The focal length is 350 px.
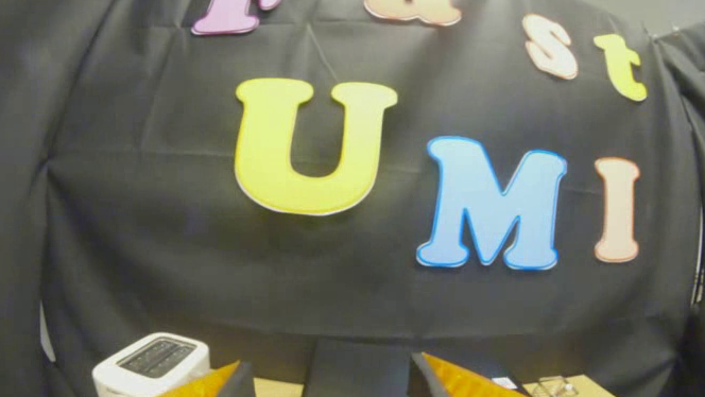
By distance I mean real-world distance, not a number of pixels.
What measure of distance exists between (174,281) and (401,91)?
2.365 feet

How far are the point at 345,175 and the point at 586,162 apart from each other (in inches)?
25.59

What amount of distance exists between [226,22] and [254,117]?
360 mm

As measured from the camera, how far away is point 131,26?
0.717m

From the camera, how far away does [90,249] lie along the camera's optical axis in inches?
24.96

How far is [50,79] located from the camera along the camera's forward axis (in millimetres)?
560

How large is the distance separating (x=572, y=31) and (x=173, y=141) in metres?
1.253

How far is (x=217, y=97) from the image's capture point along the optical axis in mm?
727

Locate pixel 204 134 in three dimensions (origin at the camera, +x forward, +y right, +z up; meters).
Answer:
(0.711, -0.334, 0.171)

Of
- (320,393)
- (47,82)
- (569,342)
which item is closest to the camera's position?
(320,393)

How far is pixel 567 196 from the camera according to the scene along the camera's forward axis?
726 mm

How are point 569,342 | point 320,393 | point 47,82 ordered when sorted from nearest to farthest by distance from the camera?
point 320,393
point 47,82
point 569,342

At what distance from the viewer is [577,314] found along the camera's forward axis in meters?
0.702

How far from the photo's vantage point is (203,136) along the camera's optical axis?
710 mm

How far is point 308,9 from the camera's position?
785 millimetres

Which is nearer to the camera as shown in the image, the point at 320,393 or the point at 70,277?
the point at 320,393

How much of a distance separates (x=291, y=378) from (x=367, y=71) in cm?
84.6

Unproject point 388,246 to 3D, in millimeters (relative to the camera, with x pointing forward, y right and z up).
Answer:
(714, 77, -116)

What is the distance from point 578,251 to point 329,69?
79.8cm

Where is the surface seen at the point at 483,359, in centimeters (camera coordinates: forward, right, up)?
(52.6, 24.8, -32.8)

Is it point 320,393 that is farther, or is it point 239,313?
point 239,313

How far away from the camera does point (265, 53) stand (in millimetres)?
756

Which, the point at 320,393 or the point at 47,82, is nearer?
the point at 320,393
